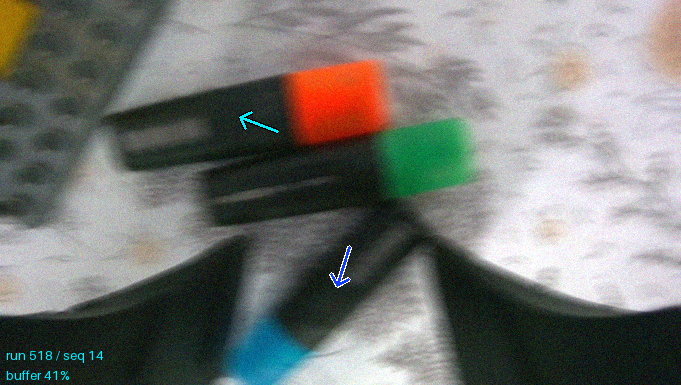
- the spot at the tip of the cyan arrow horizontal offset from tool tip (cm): left 3.5
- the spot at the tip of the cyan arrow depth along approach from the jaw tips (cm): 2.2
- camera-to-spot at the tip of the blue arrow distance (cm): 14.0
